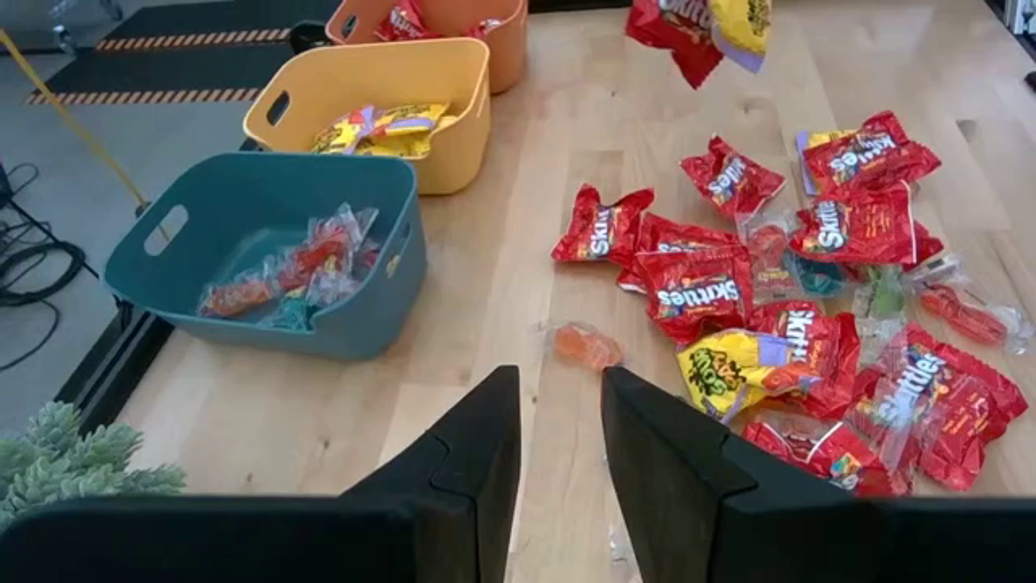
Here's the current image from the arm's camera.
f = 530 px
With the yellow bin at (x=335, y=80) as reference, answer right or left: where is the candy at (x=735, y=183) in the image?
Right
right or left: where does the candy have to go to get to the teal bin at (x=253, y=195)?
Left
Which way in the image, up or down, should the robot move the yellow bin at (x=335, y=80) to put it at the candy?
Down
